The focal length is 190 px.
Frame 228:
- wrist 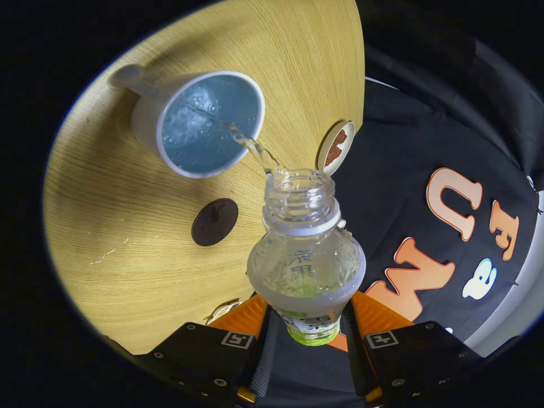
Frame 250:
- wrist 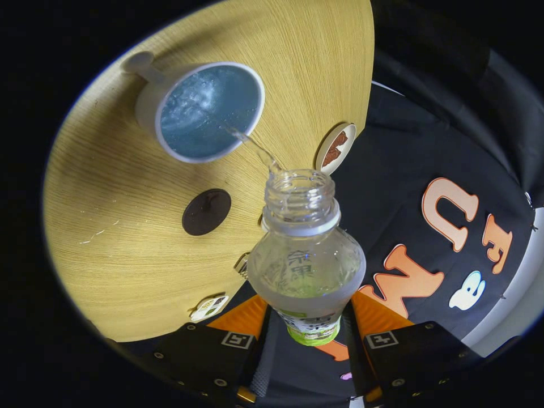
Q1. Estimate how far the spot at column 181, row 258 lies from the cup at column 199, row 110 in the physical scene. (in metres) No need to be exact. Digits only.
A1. 0.27

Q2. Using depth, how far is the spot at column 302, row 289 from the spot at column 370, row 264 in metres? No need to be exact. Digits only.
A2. 0.60

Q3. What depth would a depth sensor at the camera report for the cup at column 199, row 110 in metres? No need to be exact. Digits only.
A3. 0.14

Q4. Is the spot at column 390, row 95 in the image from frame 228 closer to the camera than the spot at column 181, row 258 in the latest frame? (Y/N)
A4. N

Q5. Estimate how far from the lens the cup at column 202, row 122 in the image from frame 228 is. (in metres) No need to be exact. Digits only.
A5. 0.14

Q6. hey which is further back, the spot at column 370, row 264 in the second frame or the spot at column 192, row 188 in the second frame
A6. spot at column 370, row 264 in the second frame

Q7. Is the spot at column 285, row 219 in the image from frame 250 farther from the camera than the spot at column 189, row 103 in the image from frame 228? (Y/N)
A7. N

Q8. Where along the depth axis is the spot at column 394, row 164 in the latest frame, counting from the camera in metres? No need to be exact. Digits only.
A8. 0.62

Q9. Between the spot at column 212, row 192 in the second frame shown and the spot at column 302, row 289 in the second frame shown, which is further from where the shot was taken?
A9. spot at column 212, row 192 in the second frame shown

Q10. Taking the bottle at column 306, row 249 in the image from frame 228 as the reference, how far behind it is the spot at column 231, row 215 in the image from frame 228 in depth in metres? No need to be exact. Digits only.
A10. 0.23

